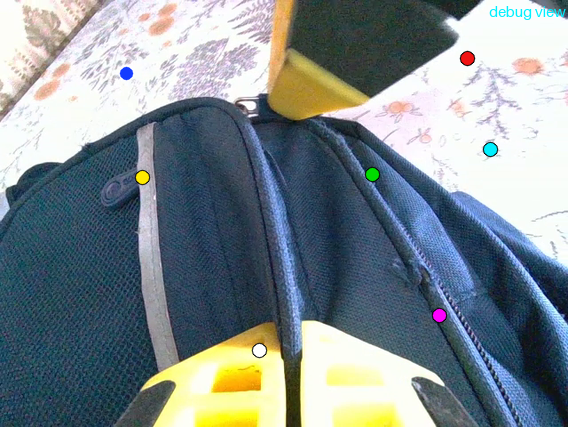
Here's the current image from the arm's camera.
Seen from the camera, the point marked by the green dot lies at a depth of 140 mm.
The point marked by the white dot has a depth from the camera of 75 mm.
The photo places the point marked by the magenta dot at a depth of 98 mm.
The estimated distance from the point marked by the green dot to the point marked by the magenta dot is 62 mm.
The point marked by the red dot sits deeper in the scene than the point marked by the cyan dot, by 50 mm.
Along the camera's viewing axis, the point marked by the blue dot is 438 mm out.
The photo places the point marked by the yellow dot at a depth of 141 mm.
